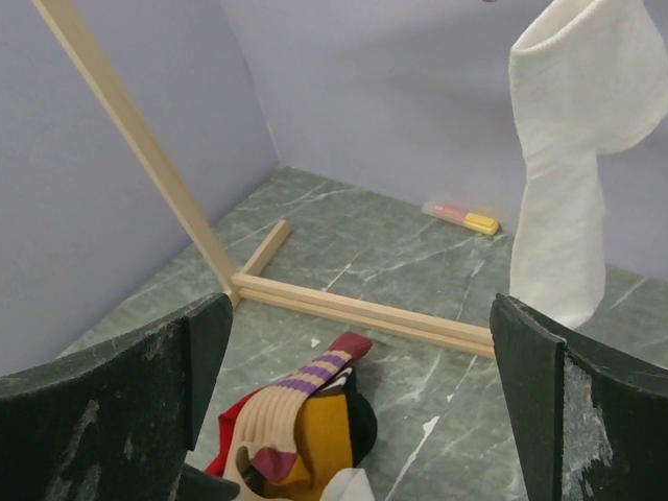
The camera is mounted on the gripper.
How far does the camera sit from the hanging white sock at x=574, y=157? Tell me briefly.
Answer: From the viewpoint of this photo, the hanging white sock at x=574, y=157 is 23.1 cm away.
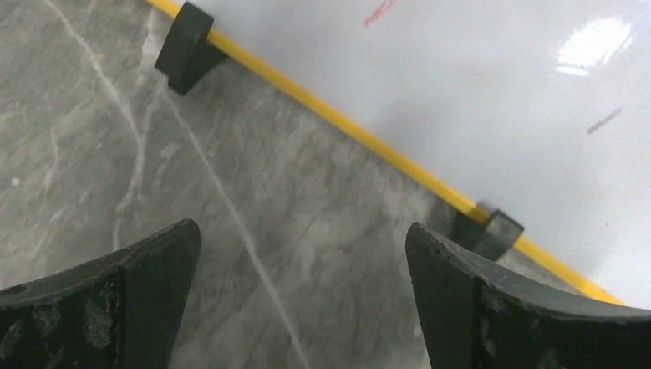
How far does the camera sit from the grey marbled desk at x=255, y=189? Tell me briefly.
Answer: From the viewpoint of this photo, the grey marbled desk at x=255, y=189 is 16.5 cm away.
